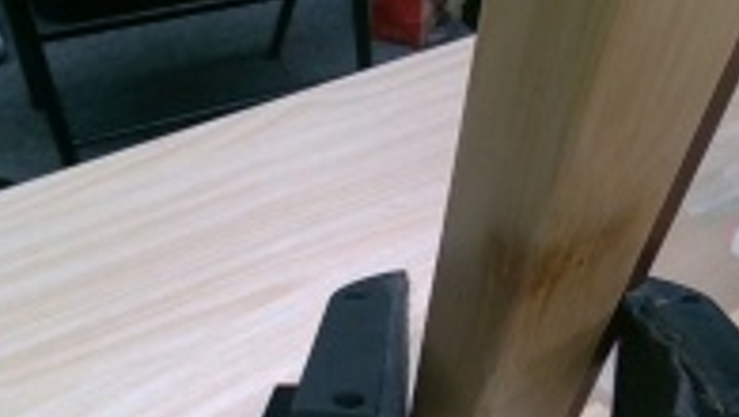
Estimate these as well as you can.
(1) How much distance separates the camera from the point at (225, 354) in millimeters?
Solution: 307 mm
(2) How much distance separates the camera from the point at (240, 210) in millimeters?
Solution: 367 mm
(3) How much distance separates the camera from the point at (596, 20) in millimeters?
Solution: 70 mm
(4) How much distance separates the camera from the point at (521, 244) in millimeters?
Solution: 81 mm
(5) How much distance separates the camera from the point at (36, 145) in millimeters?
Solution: 1395 mm
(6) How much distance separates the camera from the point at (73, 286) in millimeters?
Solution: 332 mm
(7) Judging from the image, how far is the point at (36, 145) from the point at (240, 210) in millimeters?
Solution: 1136 mm
